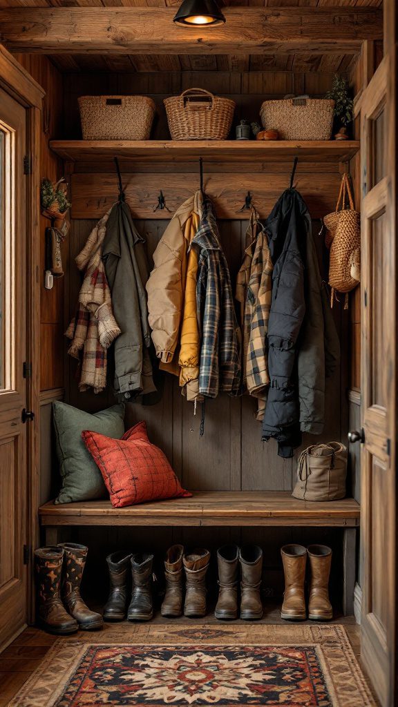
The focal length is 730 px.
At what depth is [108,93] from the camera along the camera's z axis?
157 inches

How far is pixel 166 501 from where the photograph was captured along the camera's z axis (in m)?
3.64

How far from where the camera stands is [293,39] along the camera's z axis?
3.23 meters

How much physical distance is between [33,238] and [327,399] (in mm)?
1709

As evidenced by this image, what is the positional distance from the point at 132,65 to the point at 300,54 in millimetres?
885

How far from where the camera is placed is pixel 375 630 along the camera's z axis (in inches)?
105

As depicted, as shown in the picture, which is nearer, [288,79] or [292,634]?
[292,634]

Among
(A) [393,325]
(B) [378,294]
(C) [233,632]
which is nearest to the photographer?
(A) [393,325]

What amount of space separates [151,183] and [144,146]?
0.37 m

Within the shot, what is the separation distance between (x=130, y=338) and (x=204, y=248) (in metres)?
0.59

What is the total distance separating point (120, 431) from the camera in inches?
151

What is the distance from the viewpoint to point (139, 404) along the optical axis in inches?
157

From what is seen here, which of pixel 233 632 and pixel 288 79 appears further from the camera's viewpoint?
pixel 288 79

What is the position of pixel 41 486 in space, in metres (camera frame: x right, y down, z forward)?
(-0.76, 0.64, 3.56)

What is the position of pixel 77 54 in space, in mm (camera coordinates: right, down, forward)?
(-588, -1452, 3561)

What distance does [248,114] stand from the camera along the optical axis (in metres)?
3.95

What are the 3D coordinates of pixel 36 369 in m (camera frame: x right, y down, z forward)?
(-0.75, 0.07, 3.39)

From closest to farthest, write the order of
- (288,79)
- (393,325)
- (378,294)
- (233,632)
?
(393,325) → (378,294) → (233,632) → (288,79)

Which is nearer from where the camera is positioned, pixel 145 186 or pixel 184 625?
pixel 184 625

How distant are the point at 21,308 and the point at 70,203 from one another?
0.95 meters

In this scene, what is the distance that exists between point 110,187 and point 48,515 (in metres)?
1.76

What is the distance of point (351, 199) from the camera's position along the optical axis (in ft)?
12.0

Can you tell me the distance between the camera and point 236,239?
3.97m
